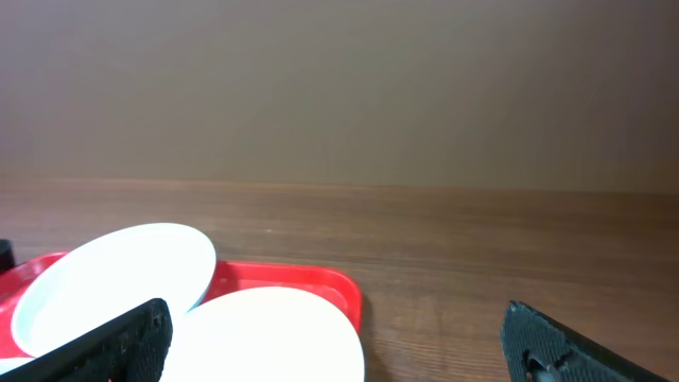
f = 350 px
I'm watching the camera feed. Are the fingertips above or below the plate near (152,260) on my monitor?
below
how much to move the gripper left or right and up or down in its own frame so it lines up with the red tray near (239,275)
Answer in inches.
left 4.5 in and down 7.2 in
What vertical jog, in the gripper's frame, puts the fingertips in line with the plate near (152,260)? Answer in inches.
down 6.8 in
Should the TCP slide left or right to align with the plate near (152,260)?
left
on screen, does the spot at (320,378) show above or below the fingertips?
below
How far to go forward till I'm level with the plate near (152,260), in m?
roughly 0.261 m
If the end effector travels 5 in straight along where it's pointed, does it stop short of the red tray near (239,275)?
yes
